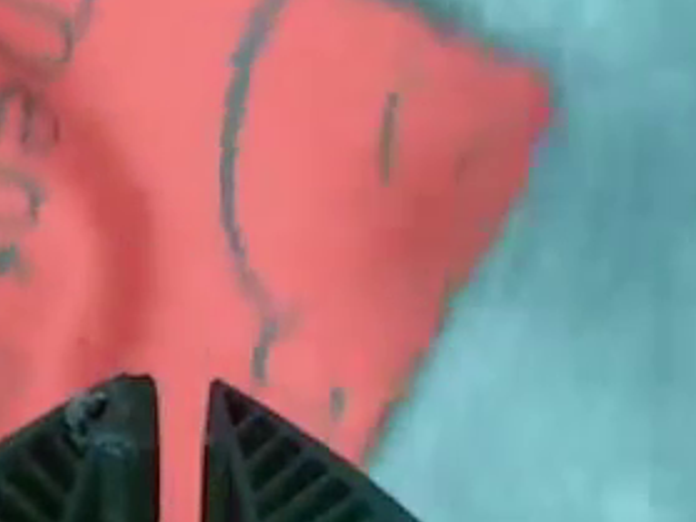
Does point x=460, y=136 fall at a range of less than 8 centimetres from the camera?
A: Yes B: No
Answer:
B: No
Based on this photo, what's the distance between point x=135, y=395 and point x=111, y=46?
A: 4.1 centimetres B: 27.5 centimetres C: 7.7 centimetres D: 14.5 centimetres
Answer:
C: 7.7 centimetres
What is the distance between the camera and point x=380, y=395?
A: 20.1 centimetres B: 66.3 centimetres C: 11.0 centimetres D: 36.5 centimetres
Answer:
A: 20.1 centimetres
